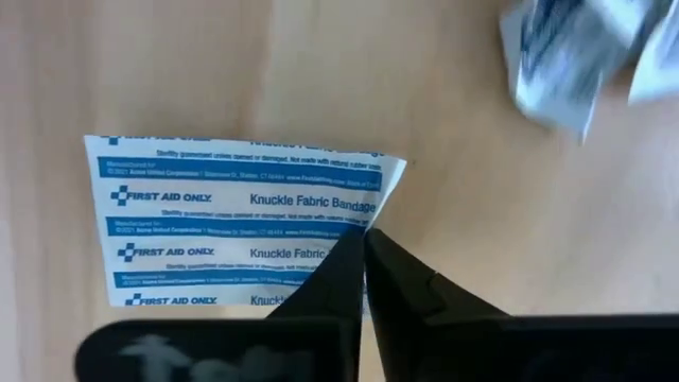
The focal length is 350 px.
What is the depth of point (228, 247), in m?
0.100
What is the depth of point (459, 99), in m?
0.094
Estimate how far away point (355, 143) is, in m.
0.098
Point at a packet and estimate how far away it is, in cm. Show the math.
Location: (212, 216)
Edge pixels: (98, 221), (373, 221)
Size in the image = 373 - 98 = 275 px
Physical size: about 7.7 cm
Depth = focal length * physical size / size in the image = 350 * 7.7 / 275 = 9.8 cm
